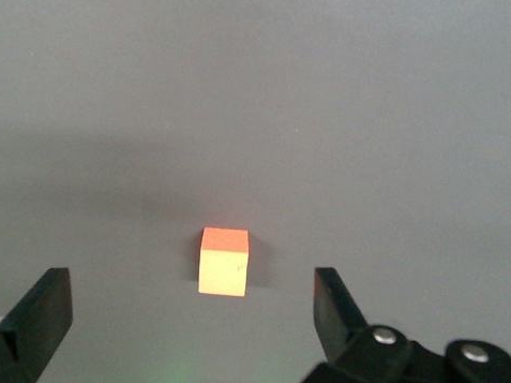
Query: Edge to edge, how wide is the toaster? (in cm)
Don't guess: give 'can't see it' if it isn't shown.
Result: can't see it
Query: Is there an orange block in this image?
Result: yes
